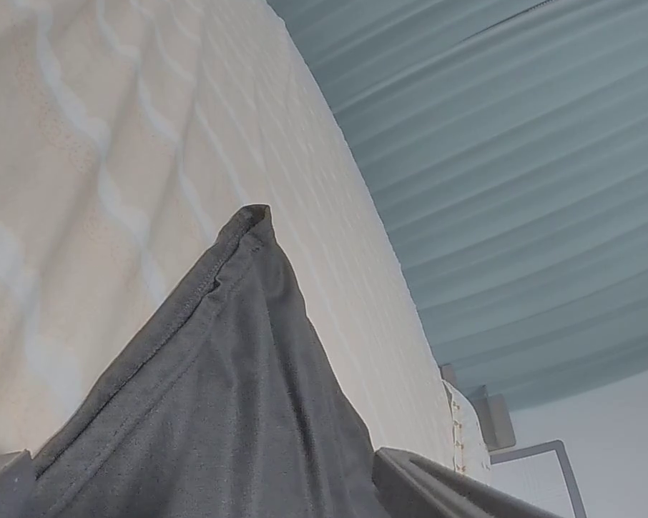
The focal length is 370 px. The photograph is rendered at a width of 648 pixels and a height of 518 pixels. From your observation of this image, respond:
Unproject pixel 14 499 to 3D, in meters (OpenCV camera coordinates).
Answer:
(-0.073, 0.062, 0.060)

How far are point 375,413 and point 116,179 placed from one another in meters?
0.43

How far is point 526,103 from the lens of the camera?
55.05 inches

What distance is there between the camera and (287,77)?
2.381ft

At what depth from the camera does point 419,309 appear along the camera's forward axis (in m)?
1.79

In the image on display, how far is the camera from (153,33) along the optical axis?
266mm

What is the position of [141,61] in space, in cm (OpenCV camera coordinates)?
(-12.3, -14.8, 22.9)

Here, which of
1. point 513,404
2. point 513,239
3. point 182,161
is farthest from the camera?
point 513,404

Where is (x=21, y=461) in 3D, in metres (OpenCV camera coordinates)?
(-0.076, 0.055, 0.067)

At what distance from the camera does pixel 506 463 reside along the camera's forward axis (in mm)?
1548

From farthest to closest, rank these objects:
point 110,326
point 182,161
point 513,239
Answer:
point 513,239 → point 182,161 → point 110,326

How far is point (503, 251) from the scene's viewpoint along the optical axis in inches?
63.91

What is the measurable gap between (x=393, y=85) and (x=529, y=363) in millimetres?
1437

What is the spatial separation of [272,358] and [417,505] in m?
0.18

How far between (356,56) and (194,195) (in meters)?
1.45

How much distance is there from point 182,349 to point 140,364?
0.091ft

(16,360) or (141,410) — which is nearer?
(16,360)

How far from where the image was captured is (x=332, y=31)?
1416 millimetres

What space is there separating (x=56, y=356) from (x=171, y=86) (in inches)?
9.07

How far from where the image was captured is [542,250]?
62.68 inches

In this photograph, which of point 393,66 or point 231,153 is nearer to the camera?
point 231,153

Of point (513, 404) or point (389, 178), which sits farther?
point (513, 404)

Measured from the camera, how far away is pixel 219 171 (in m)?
0.29
